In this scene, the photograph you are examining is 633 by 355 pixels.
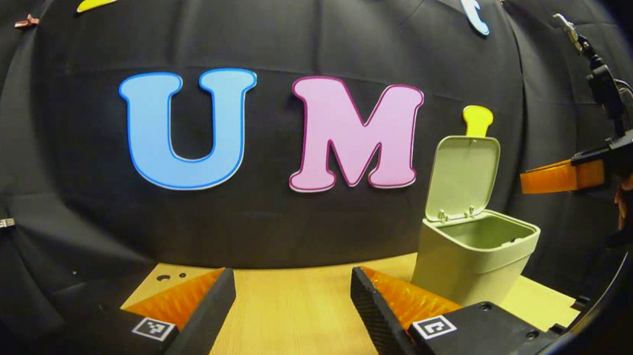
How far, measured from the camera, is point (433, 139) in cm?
65.4

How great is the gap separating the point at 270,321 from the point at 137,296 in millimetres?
354

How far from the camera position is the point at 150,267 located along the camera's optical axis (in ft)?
1.892

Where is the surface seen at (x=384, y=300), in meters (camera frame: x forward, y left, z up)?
(0.103, -0.035, -0.069)

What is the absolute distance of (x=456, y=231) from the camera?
48.0cm

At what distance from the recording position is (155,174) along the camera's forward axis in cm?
46.3

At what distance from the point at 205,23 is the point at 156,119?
28.8 centimetres

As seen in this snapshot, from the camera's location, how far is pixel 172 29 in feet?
1.315

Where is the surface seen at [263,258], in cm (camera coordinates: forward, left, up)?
(63.3, 14.2, -25.7)

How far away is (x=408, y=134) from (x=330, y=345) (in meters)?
0.608

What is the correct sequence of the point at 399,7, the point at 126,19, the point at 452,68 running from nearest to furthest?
the point at 126,19 → the point at 399,7 → the point at 452,68

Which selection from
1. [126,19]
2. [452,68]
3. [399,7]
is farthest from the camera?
[452,68]

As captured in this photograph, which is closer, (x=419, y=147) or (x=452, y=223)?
(x=452, y=223)

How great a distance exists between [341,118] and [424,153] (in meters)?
0.283

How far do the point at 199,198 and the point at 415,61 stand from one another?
71.9 centimetres

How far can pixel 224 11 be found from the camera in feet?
1.401

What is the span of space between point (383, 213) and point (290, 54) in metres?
0.534

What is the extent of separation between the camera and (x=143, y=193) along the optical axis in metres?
0.474

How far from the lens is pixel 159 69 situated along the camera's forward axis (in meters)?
0.415

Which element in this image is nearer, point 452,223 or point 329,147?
point 452,223

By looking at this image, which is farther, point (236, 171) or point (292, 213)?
point (292, 213)

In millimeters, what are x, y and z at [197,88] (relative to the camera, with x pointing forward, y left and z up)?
(454, 256, 221)

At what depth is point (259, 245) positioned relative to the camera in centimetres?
61.6
